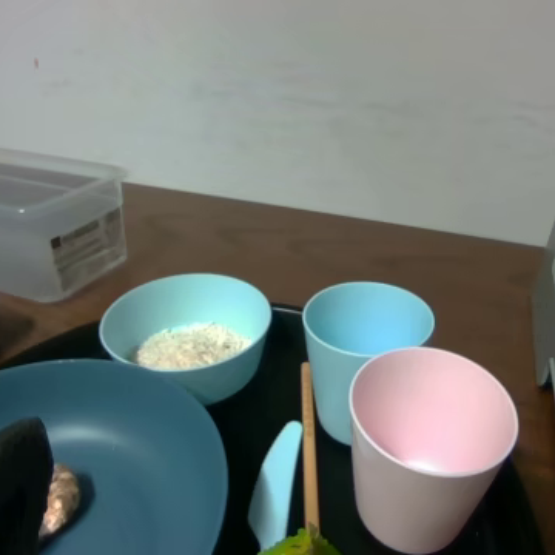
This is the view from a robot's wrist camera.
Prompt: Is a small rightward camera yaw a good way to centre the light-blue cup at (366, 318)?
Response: yes

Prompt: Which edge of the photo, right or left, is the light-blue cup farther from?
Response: left

